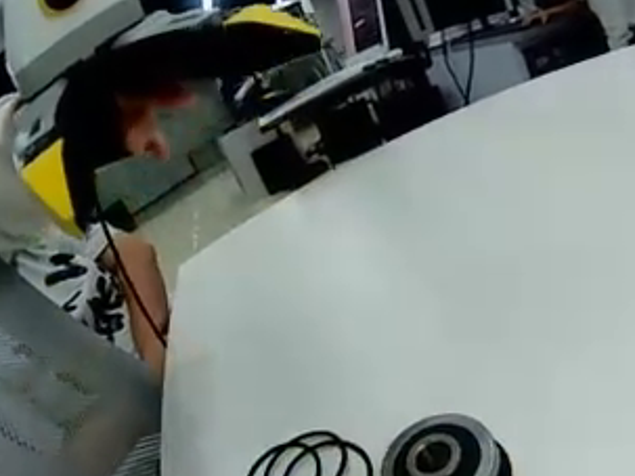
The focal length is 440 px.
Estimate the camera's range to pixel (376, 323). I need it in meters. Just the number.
0.250
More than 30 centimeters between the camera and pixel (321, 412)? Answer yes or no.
no
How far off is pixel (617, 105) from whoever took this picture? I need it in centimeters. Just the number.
39.6
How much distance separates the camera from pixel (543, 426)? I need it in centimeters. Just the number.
13.6
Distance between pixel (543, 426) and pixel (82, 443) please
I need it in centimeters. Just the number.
26.6
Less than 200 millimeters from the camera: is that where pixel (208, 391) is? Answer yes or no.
no
